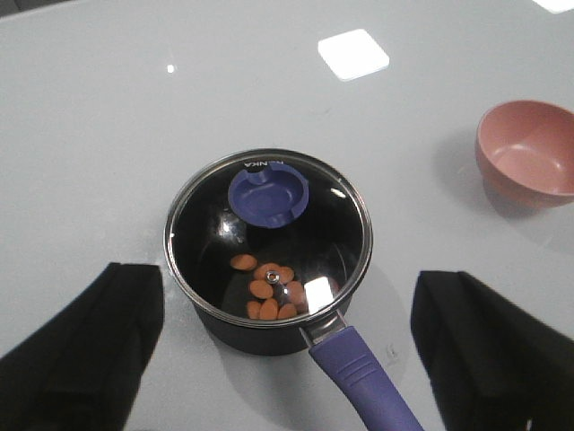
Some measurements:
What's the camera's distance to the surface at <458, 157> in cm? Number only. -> 53.6
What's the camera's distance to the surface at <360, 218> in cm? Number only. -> 37.7
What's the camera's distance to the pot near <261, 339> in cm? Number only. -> 35.6
